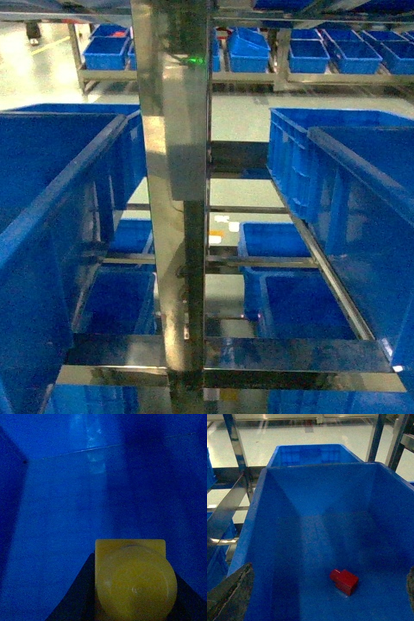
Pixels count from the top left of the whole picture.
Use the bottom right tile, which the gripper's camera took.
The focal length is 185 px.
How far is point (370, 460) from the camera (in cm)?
91.0
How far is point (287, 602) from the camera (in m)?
0.376
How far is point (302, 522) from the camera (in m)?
0.592
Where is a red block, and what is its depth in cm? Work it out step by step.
Location: (345, 580)
Edges: (337, 588), (348, 571)
Apparent size = sqrt((348 - 337)^2 + (588 - 571)^2) = 20 px
True size ≈ 4.2 cm
Distance from the camera = focal length * true size / apparent size = 185 * 4.2 / 20 = 38.9 cm
